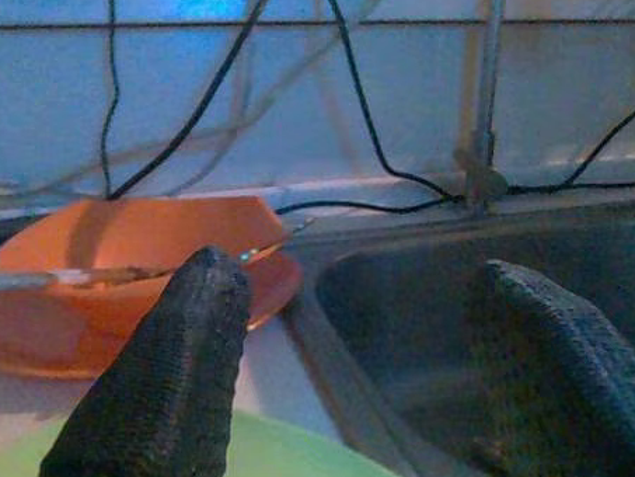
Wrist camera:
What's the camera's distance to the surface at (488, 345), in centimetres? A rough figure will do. 9 centimetres, roughly.
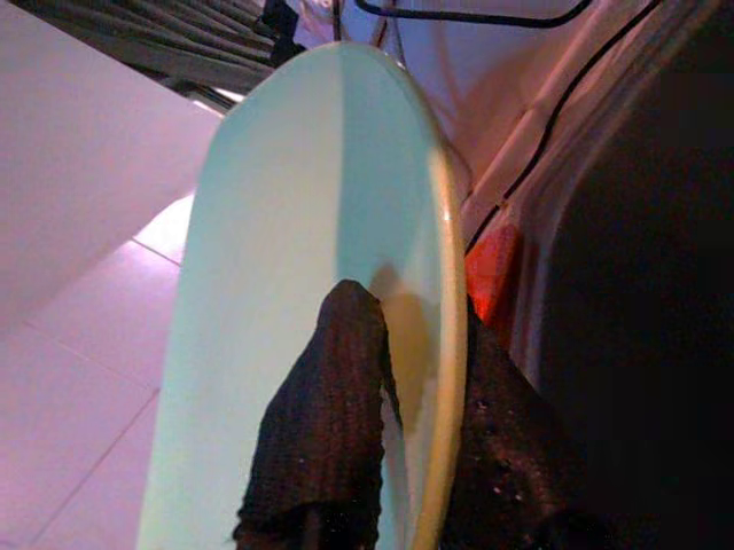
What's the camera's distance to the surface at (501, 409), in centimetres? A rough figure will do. 6 centimetres, roughly.
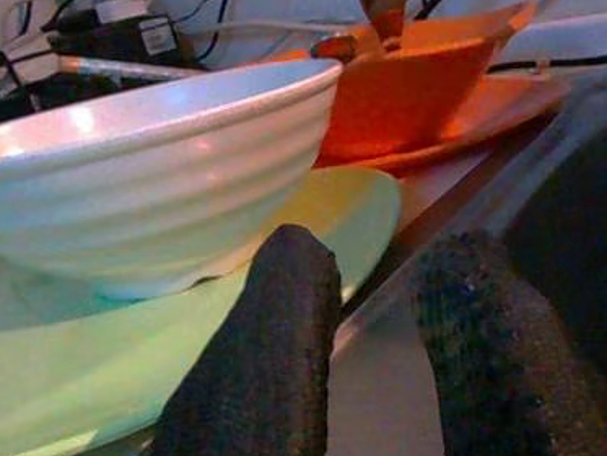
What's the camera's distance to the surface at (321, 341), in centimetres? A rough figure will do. 8 centimetres, roughly.
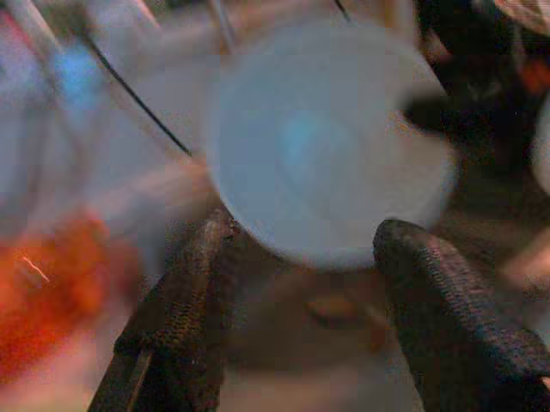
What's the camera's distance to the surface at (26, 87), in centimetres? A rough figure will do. 42 centimetres, roughly.
